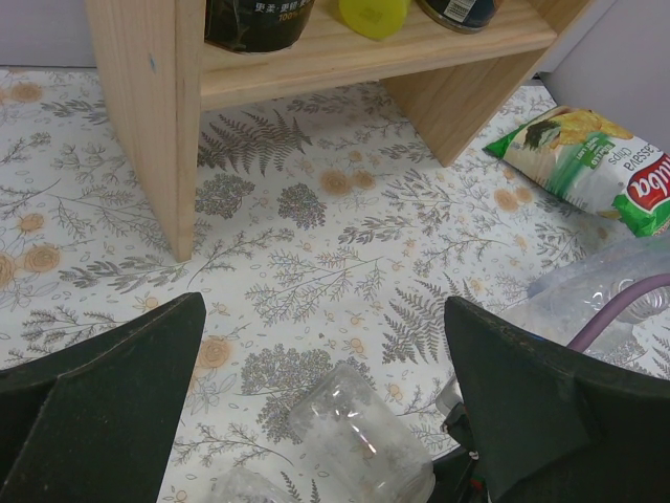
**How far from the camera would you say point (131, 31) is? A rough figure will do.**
25 centimeters

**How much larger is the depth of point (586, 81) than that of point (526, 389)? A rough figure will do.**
66 centimeters

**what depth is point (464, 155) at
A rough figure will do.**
61 centimeters

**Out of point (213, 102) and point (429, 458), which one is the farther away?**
point (429, 458)

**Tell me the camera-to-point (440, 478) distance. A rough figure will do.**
33 centimeters

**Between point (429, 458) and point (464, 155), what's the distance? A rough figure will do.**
42 centimeters

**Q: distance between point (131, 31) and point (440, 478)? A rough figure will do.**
40 centimeters

